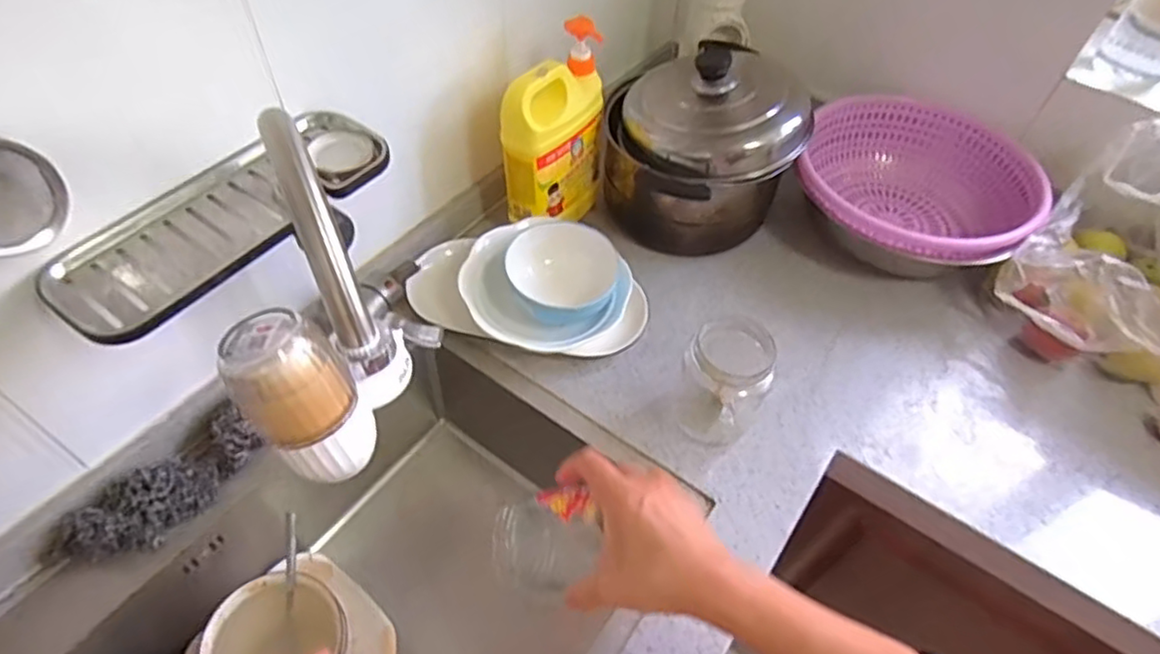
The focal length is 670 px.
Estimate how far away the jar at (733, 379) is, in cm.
68.3
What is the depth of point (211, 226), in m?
0.528
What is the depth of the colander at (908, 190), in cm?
90.3
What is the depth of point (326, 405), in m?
0.370
